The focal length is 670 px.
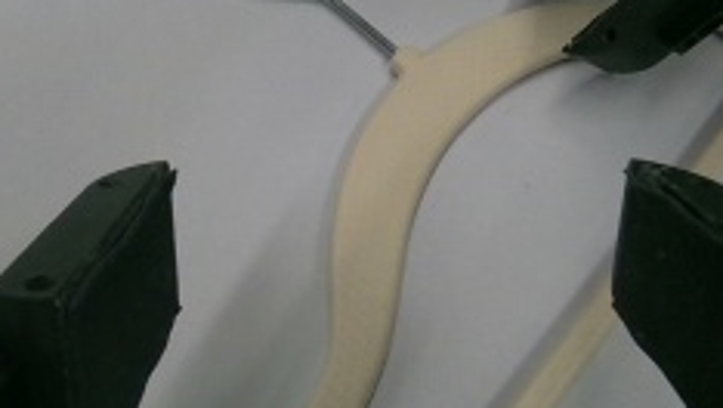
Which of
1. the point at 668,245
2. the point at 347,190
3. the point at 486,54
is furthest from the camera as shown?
the point at 486,54

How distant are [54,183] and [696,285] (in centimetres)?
12.3

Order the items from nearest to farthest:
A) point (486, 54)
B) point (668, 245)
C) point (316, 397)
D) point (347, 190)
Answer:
point (668, 245), point (316, 397), point (347, 190), point (486, 54)

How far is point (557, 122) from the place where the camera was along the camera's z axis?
16.6cm

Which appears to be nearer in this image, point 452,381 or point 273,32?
point 452,381

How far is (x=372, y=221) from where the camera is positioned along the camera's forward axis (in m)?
0.15

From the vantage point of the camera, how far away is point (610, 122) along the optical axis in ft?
0.55

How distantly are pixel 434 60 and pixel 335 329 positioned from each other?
0.07 metres

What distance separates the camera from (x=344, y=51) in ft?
0.55

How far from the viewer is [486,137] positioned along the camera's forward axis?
0.16 meters

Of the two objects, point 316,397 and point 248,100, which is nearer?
point 316,397

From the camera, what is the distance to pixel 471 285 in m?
0.14

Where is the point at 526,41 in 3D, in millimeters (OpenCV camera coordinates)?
(42, -42, 172)

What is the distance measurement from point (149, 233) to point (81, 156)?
0.07 metres

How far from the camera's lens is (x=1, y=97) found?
14.9cm

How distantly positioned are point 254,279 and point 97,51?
70 mm

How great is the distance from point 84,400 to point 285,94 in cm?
10.3

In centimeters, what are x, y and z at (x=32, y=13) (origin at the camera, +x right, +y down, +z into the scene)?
(-8.2, -4.7, 16.0)

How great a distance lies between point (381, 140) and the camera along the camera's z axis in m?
0.15

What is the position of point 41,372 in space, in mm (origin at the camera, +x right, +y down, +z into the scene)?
(-32, 17, 65)

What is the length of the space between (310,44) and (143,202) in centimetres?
9.2

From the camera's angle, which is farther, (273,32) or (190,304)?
(273,32)

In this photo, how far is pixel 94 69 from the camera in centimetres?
15.6
